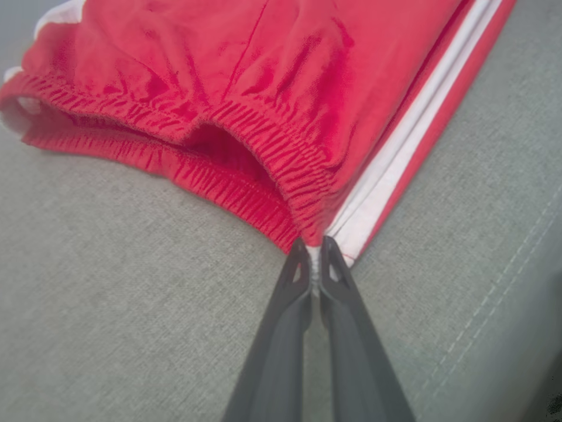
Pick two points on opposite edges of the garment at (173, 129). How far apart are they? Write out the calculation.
True span ≈ 22.6 cm
Edge pixels: (10, 129), (442, 129)
Span in the image = 442 − 10 = 432 px
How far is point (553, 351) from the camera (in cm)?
11.5
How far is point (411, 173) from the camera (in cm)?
13.0
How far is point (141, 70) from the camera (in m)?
0.142
